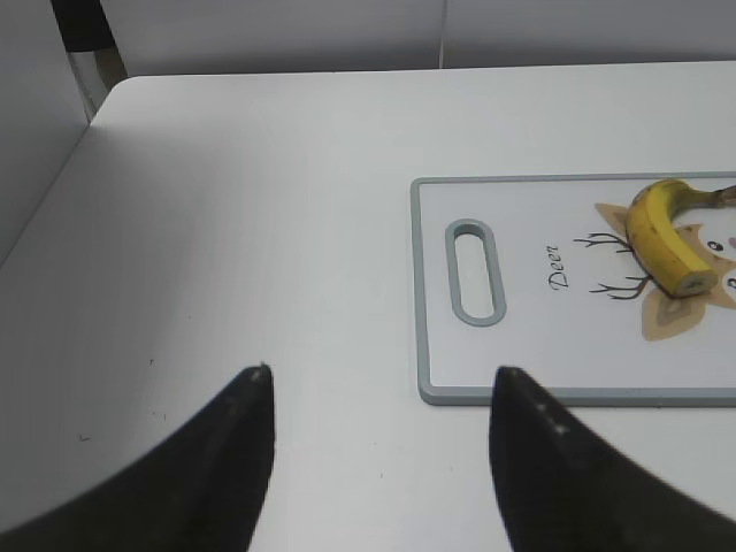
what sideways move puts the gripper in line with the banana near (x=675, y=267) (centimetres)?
21.6 cm to the right.

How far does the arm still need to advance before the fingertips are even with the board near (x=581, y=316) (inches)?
10.8 in.

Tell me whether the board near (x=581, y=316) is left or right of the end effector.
Right.

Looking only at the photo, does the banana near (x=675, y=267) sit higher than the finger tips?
Yes.

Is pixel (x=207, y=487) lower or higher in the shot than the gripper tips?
Lower.

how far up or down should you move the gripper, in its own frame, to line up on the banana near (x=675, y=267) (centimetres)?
7.7 cm down.

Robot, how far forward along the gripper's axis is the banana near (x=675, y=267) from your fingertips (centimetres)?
28.2 cm.

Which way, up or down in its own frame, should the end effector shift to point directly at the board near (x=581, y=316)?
Down.

